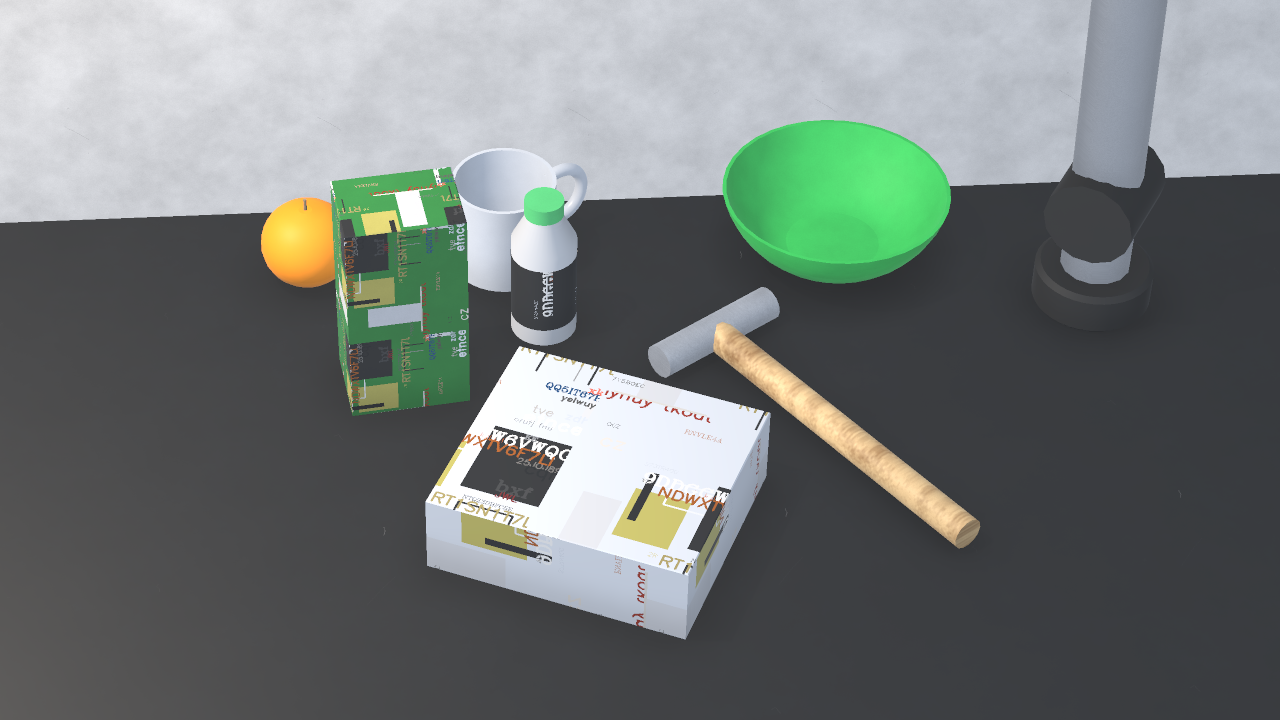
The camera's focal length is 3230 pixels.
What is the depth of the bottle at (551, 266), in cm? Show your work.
Physical size: about 4.9 cm
Edges: (511, 266), (576, 266)
Size in pixels = 576 - 511 = 65 px
Distance = focal length * physical size / size in pixels = 3230 * 4.9 / 65 = 243.5 cm
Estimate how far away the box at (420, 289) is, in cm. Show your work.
Physical size: about 9.6 cm
Edges: (336, 294), (467, 287)
Size in pixels = sqrt((467 - 336)^2 + (294 - 287)^2) = 131 px
Distance = focal length * physical size / size in pixels = 3230 * 9.6 / 131 = 236.7 cm
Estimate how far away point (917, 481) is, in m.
2.333
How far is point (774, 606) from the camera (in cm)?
227.2
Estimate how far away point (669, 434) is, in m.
2.306
